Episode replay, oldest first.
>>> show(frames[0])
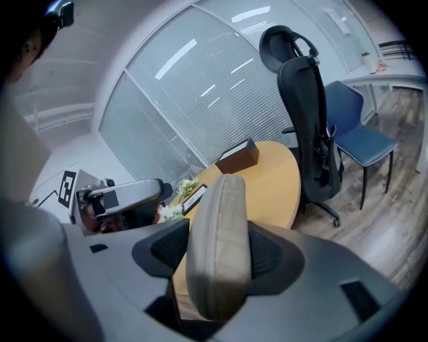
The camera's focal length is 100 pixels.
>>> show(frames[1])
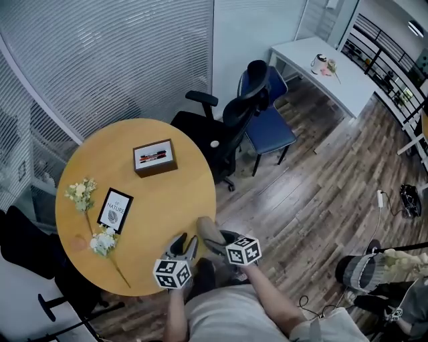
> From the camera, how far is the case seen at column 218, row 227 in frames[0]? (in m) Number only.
0.070
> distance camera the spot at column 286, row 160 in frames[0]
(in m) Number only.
0.313
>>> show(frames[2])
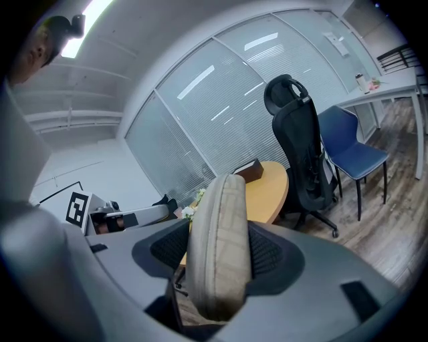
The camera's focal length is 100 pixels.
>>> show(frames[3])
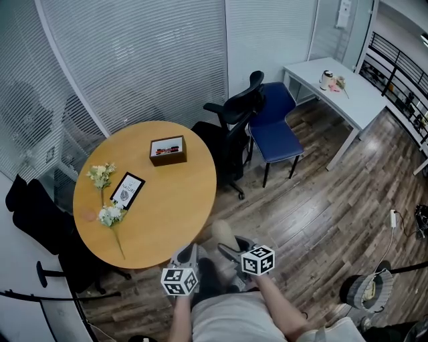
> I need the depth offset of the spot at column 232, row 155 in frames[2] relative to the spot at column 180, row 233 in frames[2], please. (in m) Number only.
1.075
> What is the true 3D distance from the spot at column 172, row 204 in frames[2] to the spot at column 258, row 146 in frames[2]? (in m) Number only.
1.397
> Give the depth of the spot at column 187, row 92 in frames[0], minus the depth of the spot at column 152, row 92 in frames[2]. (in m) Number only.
-0.356
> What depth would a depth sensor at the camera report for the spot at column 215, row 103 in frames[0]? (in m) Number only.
0.810
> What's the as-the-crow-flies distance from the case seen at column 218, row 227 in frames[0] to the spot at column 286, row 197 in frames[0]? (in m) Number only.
0.226
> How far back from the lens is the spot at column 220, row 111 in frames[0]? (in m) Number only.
0.840
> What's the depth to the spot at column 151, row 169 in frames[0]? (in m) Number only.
1.245
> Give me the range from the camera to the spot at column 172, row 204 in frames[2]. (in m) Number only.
1.400
